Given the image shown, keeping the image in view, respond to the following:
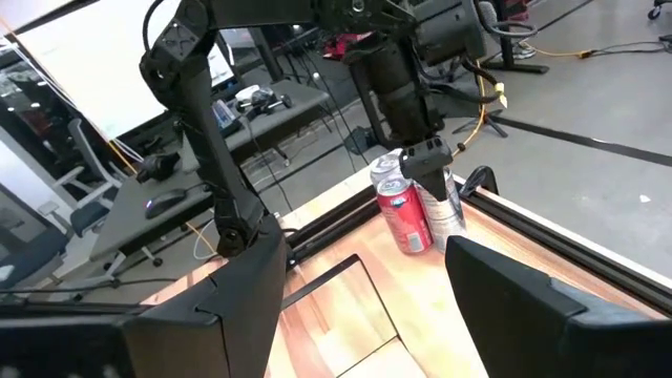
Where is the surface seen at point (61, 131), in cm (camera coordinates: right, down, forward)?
(-243.0, -49.4, 290.3)

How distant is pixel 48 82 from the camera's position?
8.388 feet

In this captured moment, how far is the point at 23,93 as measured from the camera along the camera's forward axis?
2769 mm

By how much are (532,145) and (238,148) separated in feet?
6.09

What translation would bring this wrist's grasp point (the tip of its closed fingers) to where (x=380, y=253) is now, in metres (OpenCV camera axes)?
(0.055, 0.092, 0.473)

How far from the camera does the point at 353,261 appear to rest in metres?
0.59

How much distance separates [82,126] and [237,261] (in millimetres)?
3313

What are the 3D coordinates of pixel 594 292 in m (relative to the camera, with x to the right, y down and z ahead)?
(0.292, 0.120, 0.389)

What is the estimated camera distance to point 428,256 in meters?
0.53

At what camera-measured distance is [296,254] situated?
25.47 inches

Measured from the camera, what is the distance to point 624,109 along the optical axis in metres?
2.02

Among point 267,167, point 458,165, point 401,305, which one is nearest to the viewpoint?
point 401,305

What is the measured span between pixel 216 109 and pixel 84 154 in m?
1.92

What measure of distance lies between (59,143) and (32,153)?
206mm

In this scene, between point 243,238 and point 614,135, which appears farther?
point 614,135

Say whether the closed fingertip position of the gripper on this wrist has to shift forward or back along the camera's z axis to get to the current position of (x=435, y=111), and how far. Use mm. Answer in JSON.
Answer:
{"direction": "forward", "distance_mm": 291}

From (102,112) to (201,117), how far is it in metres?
2.92

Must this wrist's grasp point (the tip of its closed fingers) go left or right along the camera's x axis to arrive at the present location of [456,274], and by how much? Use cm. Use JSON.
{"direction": "right", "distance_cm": 2.2}

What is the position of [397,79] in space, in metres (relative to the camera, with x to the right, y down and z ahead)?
(0.060, -0.121, 0.374)

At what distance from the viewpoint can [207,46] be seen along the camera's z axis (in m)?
0.43

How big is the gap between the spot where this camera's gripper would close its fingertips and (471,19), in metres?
0.31

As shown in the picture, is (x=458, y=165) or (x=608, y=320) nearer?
(x=608, y=320)

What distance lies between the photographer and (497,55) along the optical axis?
3.46m

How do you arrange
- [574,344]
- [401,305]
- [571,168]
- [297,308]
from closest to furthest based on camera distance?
[574,344] → [401,305] → [297,308] → [571,168]

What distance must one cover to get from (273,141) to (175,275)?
1910 millimetres

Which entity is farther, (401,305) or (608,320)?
(401,305)

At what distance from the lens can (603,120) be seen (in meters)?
2.01
